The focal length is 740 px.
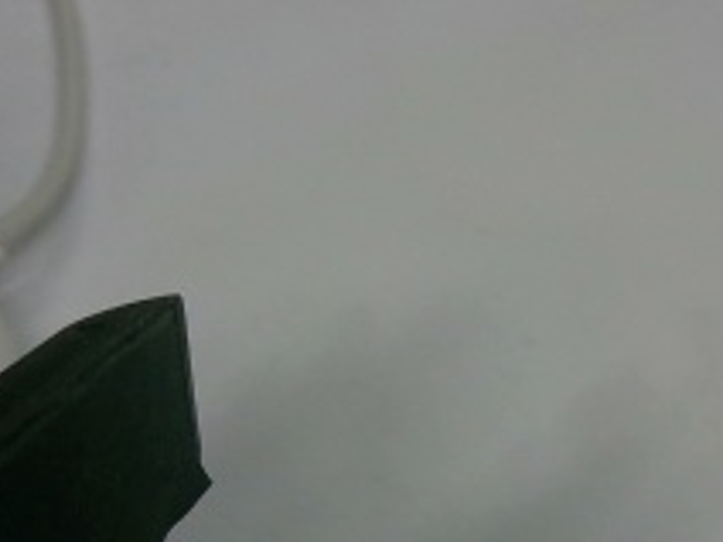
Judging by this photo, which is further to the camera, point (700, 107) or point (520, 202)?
point (700, 107)

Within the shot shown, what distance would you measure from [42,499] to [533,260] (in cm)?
18.8

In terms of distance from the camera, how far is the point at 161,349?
85mm

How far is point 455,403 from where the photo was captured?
206 millimetres

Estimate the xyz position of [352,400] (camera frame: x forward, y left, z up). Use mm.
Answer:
(206, 2, -36)

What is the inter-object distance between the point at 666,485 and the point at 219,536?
117mm

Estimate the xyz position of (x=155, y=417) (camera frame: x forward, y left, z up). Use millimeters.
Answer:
(84, 22, -16)

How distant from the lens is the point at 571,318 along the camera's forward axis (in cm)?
22.2

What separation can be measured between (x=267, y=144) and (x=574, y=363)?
0.13 metres

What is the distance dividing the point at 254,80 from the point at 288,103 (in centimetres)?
1.8

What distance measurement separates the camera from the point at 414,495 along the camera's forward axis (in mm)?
190

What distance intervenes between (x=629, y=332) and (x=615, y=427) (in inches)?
1.33

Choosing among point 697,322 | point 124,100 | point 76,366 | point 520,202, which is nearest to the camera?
point 76,366

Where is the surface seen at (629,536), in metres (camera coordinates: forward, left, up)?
(0.182, -0.070, -0.070)

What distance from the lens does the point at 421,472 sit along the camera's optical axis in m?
0.19

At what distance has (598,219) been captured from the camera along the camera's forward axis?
0.808 ft

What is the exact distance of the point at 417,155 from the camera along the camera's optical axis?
0.26 metres

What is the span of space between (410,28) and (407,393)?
0.540 ft

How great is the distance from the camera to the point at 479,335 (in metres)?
0.22

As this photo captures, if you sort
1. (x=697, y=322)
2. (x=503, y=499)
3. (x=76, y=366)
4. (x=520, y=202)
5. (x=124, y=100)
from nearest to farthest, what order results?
1. (x=76, y=366)
2. (x=503, y=499)
3. (x=697, y=322)
4. (x=520, y=202)
5. (x=124, y=100)

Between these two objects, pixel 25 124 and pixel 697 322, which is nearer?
pixel 697 322

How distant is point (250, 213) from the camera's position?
24.5cm

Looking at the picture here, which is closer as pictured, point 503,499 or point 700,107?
point 503,499
